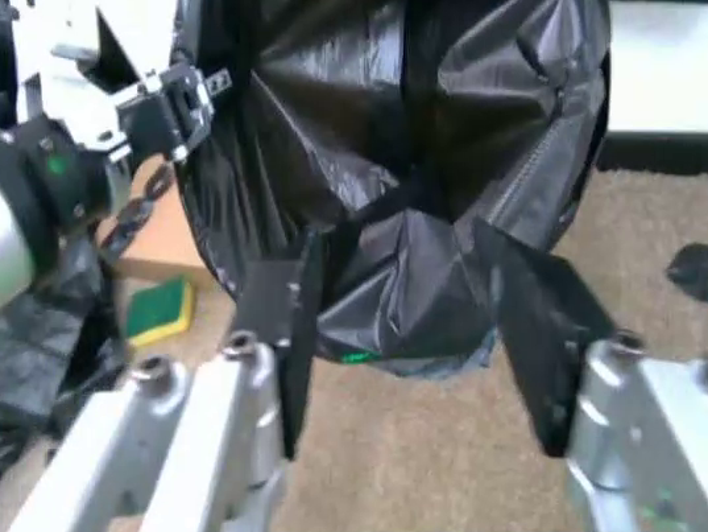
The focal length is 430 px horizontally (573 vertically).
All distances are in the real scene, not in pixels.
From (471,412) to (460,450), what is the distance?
3.6 centimetres

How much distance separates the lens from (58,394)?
2.029 feet

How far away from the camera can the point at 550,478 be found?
1.460 feet

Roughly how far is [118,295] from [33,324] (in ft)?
0.415

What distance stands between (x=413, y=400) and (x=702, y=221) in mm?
397

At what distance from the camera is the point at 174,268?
0.688 meters

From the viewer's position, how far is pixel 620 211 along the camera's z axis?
0.561 m

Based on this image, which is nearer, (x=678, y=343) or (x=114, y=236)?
(x=678, y=343)

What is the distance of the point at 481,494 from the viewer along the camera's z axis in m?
0.455

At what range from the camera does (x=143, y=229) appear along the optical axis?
73.8cm

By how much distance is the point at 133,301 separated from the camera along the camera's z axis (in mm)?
704

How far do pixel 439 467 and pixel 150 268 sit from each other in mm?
519

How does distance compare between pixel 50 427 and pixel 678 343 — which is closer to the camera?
pixel 678 343

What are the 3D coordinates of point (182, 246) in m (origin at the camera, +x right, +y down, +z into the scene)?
(-0.281, -0.025, 0.695)

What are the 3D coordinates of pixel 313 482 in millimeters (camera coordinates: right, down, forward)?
(-49, 192, 511)

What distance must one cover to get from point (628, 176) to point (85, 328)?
2.662ft

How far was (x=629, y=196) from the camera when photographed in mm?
565

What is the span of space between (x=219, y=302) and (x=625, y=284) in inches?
22.74

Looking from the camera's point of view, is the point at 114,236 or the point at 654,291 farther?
the point at 114,236

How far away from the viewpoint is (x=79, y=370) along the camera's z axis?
0.638 meters

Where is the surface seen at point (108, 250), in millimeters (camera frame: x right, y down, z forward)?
(-429, -21, 739)
